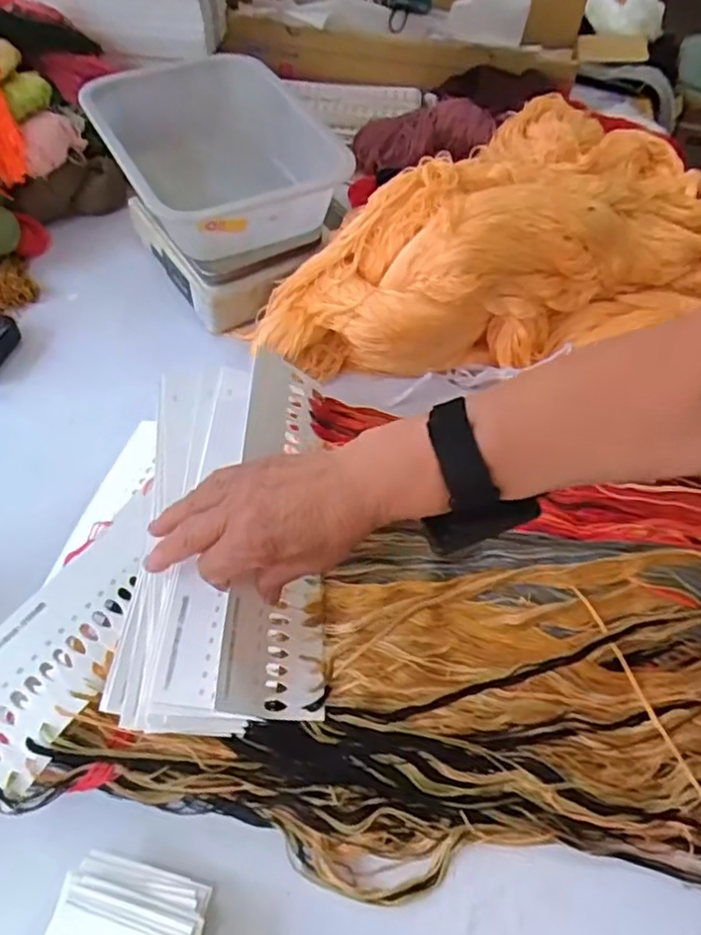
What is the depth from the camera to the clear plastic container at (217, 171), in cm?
69.4
